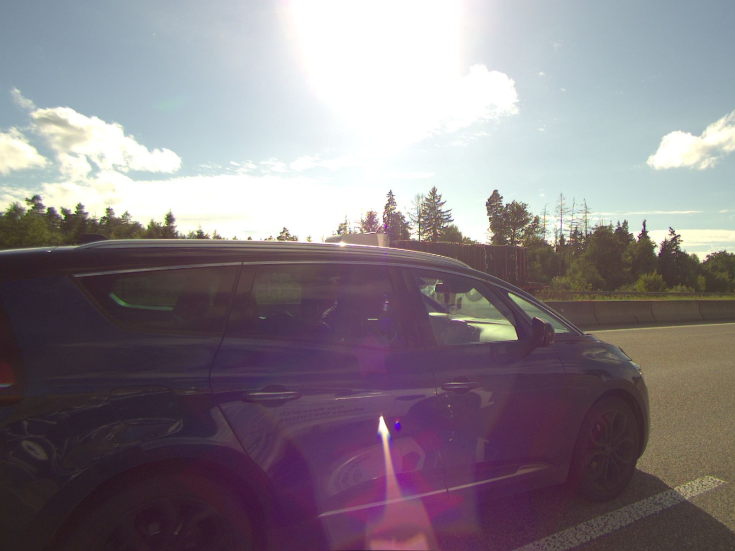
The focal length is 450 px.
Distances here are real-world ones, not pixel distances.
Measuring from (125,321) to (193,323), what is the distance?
39.7 inches

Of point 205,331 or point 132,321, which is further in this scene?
point 132,321

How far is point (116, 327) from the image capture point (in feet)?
8.48

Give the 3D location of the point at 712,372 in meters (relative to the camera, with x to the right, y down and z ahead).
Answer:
(5.72, 1.54, 7.29)

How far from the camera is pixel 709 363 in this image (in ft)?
26.4

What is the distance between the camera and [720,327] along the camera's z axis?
1429cm

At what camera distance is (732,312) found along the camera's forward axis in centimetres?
2036

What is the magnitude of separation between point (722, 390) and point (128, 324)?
711 cm

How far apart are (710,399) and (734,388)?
3.24 ft

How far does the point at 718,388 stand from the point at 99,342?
24.4 ft

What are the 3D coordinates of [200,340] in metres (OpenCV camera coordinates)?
(-0.66, 0.25, 1.81)

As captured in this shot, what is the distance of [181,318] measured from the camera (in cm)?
194

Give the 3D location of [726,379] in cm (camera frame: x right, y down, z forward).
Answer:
(545, 152, 665)

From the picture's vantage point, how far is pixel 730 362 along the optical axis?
26.7 ft

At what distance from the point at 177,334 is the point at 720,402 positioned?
20.8 feet

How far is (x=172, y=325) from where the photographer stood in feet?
6.13

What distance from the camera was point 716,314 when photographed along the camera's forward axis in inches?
764

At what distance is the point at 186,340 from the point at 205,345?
0.26ft

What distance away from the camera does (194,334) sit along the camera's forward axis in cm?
182
